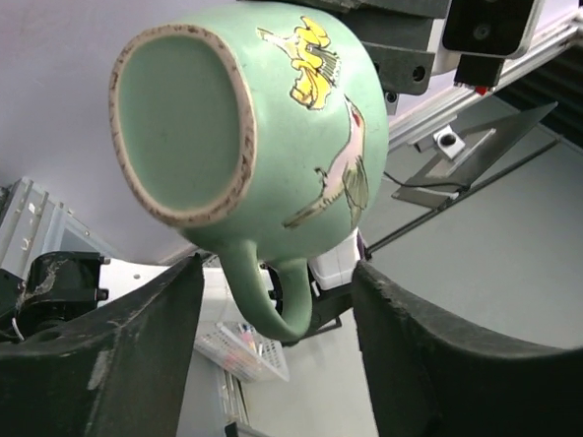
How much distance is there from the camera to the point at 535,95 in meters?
3.331

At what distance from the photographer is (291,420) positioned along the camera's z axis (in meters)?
2.295

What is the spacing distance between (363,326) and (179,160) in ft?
0.247

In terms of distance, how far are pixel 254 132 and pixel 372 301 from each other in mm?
58

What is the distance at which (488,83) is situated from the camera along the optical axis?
222 millimetres

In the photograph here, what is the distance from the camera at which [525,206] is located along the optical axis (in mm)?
3013

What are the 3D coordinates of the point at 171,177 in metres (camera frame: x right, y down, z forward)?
(-0.030, -0.010, 0.096)

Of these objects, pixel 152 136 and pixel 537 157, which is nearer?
pixel 152 136

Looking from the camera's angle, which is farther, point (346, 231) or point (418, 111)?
point (418, 111)

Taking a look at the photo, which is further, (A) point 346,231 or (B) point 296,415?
(B) point 296,415

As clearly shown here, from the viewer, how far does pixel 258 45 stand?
0.093 meters

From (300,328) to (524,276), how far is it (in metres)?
3.014

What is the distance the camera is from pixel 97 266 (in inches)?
15.46

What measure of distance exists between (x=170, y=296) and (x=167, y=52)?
63 millimetres

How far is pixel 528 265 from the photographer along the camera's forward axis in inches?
106.55

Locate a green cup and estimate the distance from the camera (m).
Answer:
(268, 167), 0.092 m

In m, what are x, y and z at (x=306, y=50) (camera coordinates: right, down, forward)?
(0.004, -0.045, 0.104)

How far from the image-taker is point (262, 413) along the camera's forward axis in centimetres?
237.3
